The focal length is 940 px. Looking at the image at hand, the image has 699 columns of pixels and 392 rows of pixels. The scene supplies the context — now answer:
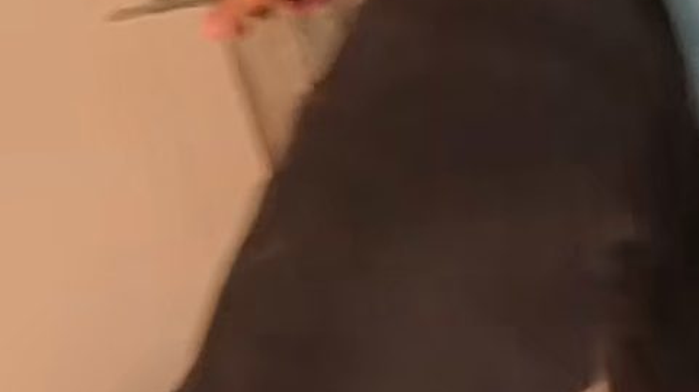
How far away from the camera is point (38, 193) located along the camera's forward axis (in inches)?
29.05

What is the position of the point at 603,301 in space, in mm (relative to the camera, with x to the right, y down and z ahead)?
(76, 31, 305)

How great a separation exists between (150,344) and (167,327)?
0.061ft

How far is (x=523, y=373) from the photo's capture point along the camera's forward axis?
0.27m

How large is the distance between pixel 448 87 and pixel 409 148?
33 millimetres

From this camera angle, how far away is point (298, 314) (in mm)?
273

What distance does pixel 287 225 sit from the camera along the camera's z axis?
0.949 feet

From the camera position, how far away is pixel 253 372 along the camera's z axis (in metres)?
0.27

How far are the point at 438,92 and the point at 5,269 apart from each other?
0.51 meters

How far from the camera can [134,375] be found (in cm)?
71.1

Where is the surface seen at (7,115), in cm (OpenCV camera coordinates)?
(-28.0, -6.5, 74.1)

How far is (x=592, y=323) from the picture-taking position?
30.5 centimetres

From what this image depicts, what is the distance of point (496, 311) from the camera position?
0.27 metres

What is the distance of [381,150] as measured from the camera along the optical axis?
11.71 inches

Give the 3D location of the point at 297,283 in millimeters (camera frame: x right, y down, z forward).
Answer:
(-16, 25, 278)
